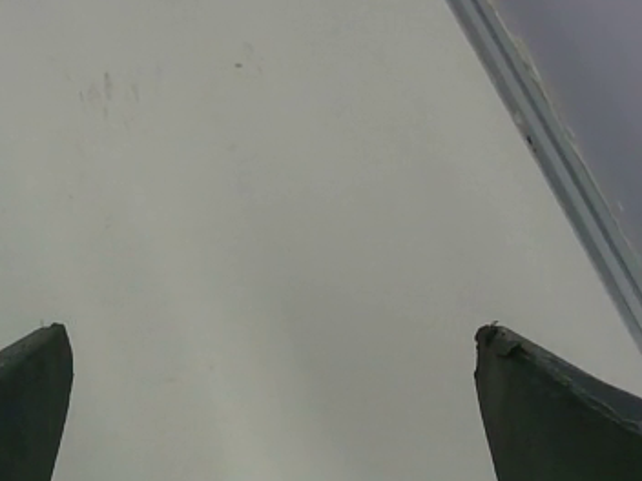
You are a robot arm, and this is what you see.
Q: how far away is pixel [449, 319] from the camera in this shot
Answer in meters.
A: Seen from the camera, pixel [449, 319] lies at a depth of 0.471 meters.
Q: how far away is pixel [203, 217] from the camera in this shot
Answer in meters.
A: Seen from the camera, pixel [203, 217] lies at a depth of 0.465 meters.
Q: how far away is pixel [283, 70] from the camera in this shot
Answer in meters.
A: Seen from the camera, pixel [283, 70] lies at a depth of 0.523 meters.
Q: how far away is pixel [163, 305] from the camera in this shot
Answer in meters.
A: Seen from the camera, pixel [163, 305] lies at a depth of 0.437 meters.
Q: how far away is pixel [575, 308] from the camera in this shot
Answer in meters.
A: Seen from the camera, pixel [575, 308] lies at a depth of 0.492 meters.
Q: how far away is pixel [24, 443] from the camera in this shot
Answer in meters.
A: Seen from the camera, pixel [24, 443] lies at a depth of 0.117 meters.
